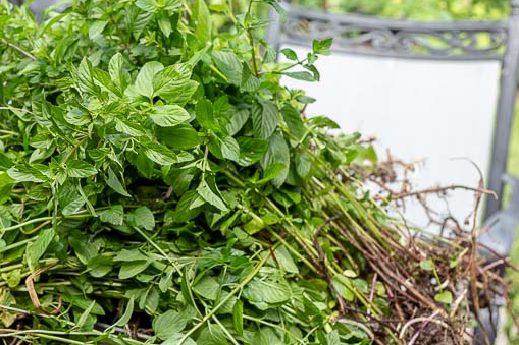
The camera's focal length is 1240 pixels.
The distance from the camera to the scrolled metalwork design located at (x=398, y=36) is 2.64 m.
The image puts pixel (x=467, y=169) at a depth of 2.52 m.
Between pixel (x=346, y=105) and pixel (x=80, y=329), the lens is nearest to pixel (x=80, y=329).
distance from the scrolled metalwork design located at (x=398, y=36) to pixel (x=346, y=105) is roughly 0.19 m
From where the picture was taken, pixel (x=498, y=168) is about 2.49 m away.
